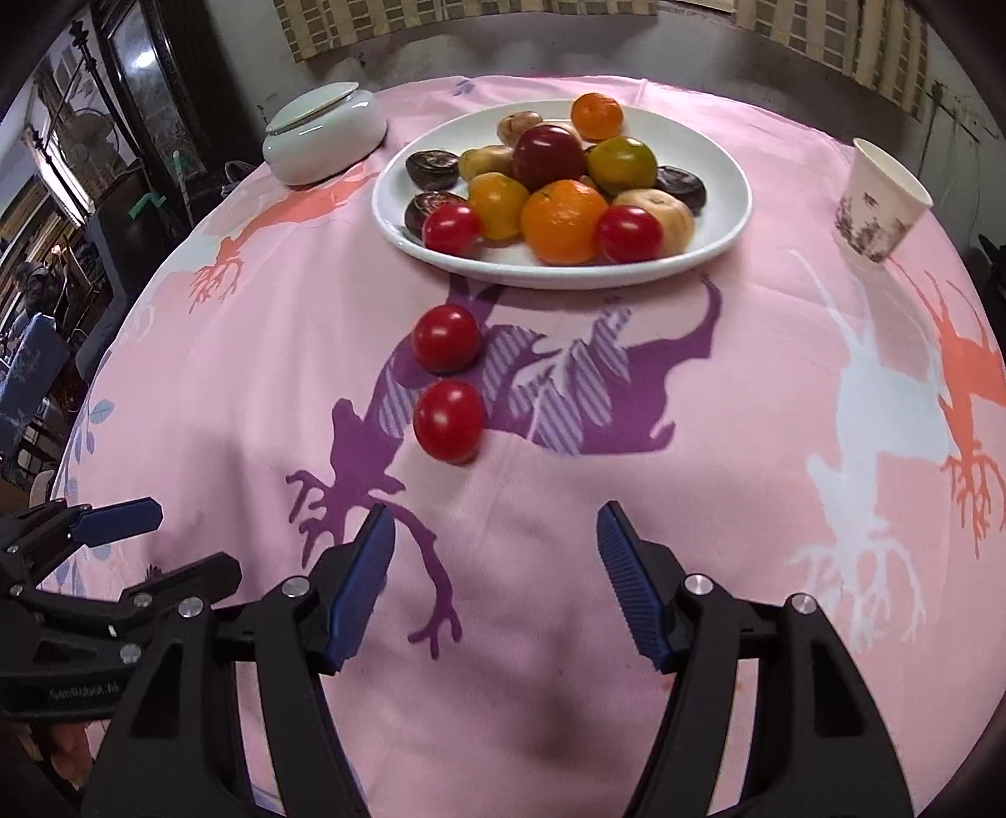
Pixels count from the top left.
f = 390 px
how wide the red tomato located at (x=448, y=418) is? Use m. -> 0.027 m
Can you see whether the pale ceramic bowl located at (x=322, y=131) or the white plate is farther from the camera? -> The pale ceramic bowl
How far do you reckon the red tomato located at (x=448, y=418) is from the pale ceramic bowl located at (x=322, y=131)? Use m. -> 0.331 m
